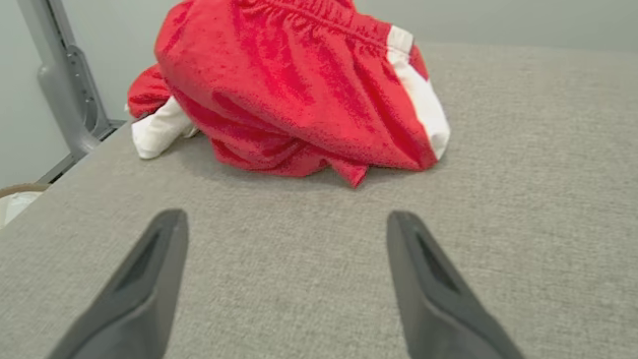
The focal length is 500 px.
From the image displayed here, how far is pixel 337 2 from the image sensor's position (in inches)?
11.26

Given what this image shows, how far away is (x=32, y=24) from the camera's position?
2.583 feet

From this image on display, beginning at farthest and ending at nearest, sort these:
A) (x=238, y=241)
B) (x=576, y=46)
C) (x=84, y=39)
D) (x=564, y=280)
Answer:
(x=84, y=39), (x=576, y=46), (x=238, y=241), (x=564, y=280)

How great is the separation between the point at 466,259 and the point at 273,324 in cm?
9.3

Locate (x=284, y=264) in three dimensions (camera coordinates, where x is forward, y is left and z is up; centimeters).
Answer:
(23.7, 1.7, -4.1)

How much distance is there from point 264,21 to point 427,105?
0.102 meters

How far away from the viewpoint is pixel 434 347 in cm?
8.6

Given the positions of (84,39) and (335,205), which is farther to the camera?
(84,39)

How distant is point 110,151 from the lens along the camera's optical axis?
1.161 feet

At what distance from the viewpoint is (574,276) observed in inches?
8.70

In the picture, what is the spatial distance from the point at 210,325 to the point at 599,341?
0.157 meters

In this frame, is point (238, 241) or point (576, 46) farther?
point (576, 46)

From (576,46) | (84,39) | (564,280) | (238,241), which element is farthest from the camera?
(84,39)

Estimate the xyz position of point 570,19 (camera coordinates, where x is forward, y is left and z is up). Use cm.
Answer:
(67.8, -32.6, 20.8)

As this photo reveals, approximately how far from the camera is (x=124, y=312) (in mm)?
74

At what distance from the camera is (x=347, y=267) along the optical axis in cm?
23.3

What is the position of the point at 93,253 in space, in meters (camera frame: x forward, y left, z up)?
(0.257, 0.122, -0.040)

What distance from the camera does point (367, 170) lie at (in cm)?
29.0

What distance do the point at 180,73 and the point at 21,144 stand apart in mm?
657

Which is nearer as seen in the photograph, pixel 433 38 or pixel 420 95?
pixel 420 95

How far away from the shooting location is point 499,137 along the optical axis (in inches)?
12.11

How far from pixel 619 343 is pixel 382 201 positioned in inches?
4.73
